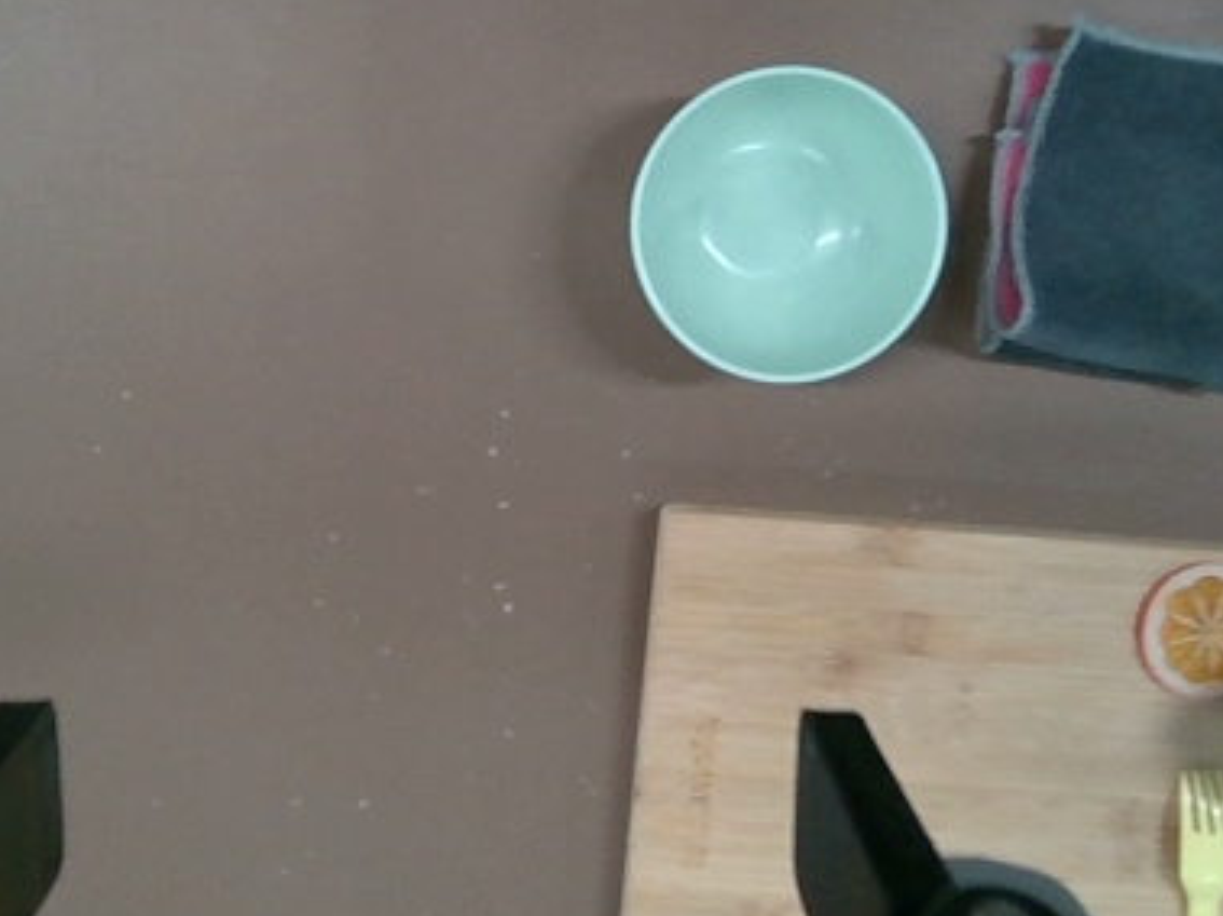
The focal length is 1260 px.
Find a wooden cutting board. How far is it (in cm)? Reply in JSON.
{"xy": [978, 648], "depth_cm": 52.6}
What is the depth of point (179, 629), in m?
0.540
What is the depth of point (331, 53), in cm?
52.2
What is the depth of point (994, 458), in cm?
53.5
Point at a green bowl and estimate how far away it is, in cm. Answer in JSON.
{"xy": [791, 189], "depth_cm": 50.9}
